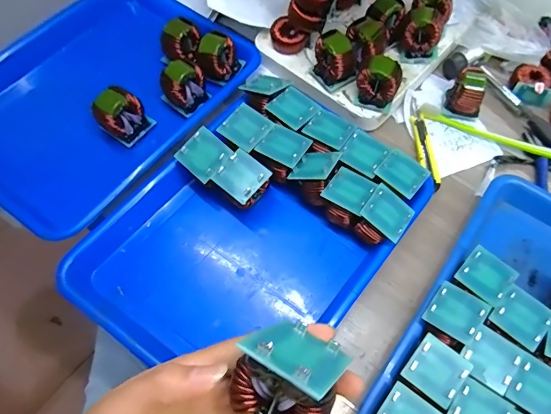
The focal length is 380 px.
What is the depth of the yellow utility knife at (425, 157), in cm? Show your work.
Edges: (417, 117), (437, 189)
Actual size across the view ≈ 9.0 cm
Size in the image = √((437 − 417)² + (189 − 117)²) = 75 px
Distance from the camera = focal length × actual size / size in the image = 380 × 9.0 / 75 = 45.6 cm
